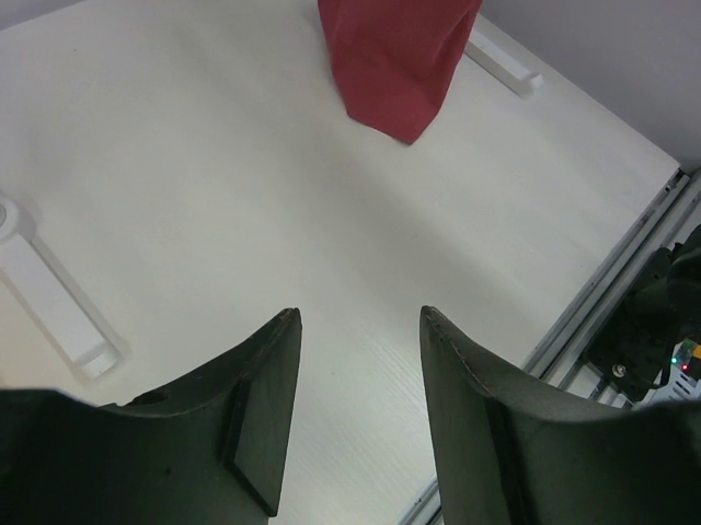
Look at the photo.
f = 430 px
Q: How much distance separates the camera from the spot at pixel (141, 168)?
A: 0.462 metres
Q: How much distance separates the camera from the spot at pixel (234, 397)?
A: 0.076 metres
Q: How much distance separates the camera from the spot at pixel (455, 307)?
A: 0.449 metres
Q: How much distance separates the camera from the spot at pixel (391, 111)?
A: 0.532 metres
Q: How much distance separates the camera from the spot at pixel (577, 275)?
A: 0.491 metres
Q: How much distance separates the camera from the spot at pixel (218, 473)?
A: 0.067 metres
